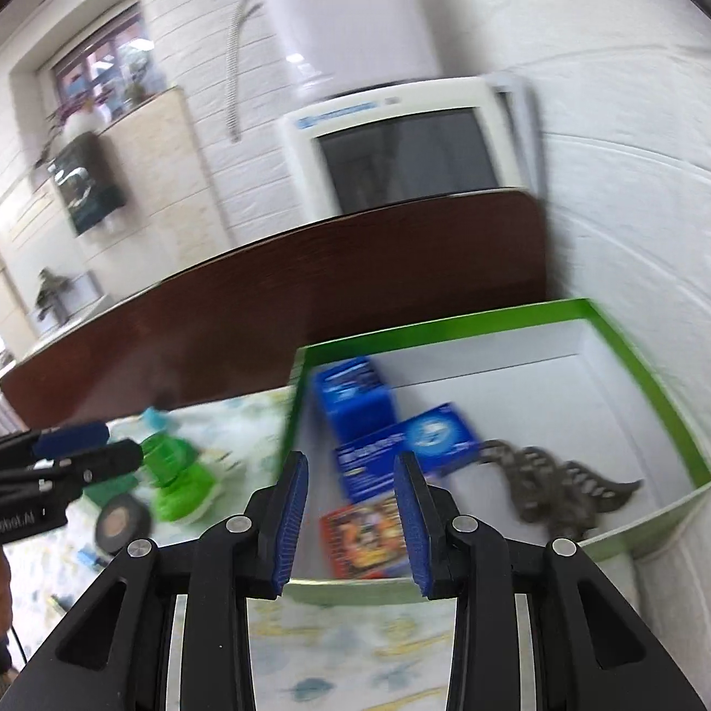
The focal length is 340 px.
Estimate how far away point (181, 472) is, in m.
0.253
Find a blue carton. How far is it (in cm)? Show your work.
Location: (442, 443)
Edge pixels: (342, 480), (470, 429)
Apparent span = √((470 − 342)² + (480 − 429)²) = 138 px
Physical span ≈ 10.5 cm
Depth = focal length × physical span / apparent span = 340 × 10.5 / 138 = 25.9 cm
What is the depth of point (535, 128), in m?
0.214
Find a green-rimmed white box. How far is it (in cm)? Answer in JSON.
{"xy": [549, 376], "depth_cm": 28.0}
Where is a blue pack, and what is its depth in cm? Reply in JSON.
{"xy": [354, 398], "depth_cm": 25.3}
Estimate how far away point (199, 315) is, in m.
0.293
